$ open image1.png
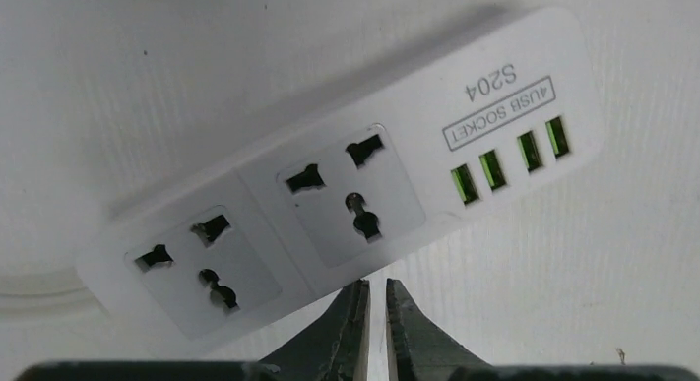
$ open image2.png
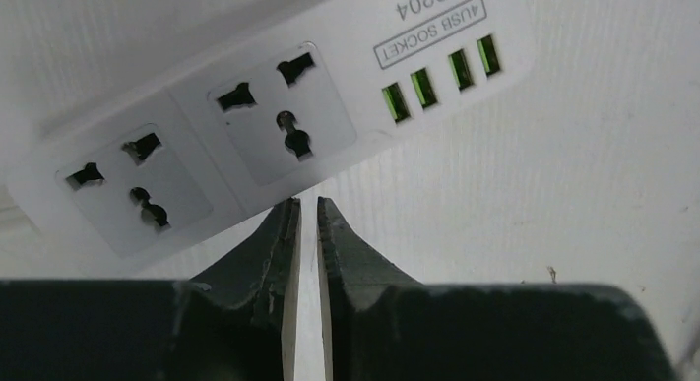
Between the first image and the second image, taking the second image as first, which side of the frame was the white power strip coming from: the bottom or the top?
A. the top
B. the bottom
A
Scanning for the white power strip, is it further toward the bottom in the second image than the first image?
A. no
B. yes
A
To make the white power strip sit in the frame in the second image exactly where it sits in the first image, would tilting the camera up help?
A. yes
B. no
A
